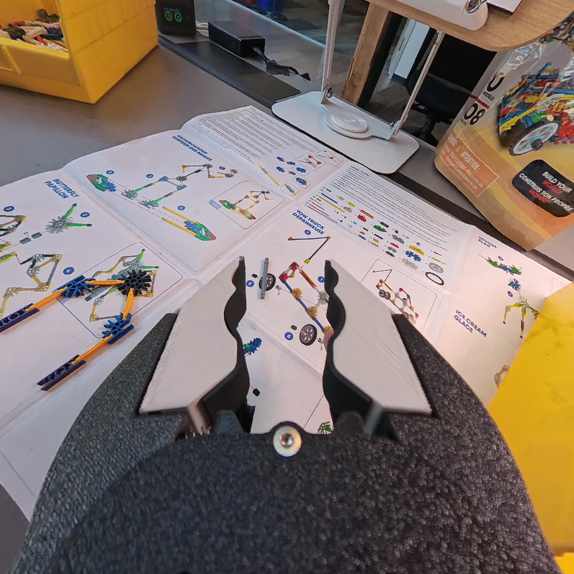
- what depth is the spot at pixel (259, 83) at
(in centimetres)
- about 43.9 cm
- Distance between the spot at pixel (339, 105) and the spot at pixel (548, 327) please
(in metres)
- about 0.454 m
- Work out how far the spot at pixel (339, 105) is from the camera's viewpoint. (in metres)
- about 0.440 m
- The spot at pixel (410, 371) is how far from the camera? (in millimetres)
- about 72 mm
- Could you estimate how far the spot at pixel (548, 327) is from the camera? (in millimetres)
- about 210 mm
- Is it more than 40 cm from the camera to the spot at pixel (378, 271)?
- no
